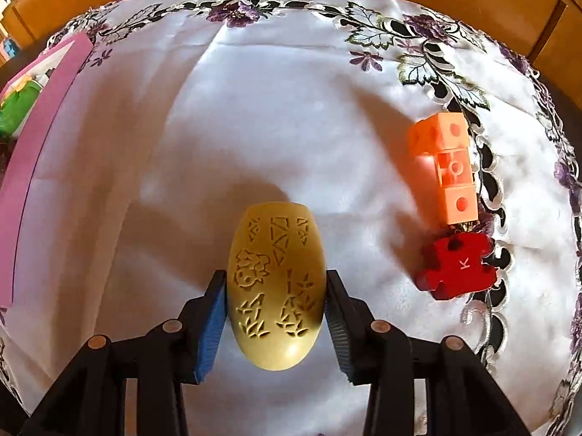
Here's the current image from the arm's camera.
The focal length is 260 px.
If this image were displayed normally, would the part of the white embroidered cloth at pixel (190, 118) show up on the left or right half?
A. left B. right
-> A. left
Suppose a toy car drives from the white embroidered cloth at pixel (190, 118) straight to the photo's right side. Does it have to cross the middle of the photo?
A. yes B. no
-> A. yes
